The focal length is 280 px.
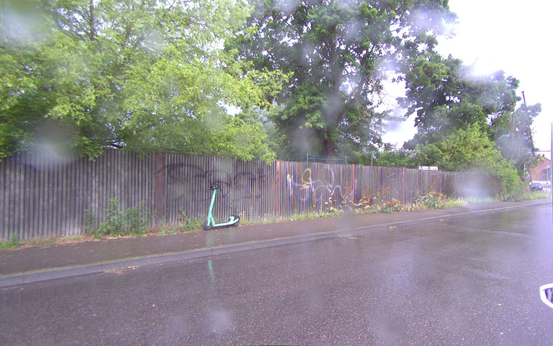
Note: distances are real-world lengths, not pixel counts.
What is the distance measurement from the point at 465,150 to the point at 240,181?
23414 millimetres

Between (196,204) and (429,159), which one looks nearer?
(196,204)

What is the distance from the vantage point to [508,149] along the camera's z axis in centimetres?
2863

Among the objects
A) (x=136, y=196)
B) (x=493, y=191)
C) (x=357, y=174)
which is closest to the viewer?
(x=136, y=196)

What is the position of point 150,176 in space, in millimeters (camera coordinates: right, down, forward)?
(-3492, 40, 7703)

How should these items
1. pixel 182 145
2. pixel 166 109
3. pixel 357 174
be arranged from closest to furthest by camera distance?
1. pixel 166 109
2. pixel 182 145
3. pixel 357 174

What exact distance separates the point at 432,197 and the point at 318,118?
27.0ft

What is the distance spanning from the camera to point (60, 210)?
6.51 meters

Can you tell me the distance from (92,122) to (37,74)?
65.2 inches

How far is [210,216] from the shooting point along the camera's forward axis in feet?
25.6

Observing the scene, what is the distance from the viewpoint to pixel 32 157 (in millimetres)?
6263

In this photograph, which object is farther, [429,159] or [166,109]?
[429,159]

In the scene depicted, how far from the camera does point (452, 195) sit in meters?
18.3

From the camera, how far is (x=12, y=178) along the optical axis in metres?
6.06

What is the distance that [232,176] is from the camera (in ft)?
30.0

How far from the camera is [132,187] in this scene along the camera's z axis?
291 inches

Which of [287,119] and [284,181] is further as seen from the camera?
[287,119]

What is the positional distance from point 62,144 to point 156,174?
85.2 inches

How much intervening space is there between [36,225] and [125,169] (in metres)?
2.12

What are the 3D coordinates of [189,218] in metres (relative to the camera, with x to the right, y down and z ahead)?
(-2.56, 1.22, 8.18)

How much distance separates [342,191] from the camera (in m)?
12.1

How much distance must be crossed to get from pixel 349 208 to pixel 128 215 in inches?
330

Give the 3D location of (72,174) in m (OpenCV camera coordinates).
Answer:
(-4.85, -0.01, 6.68)
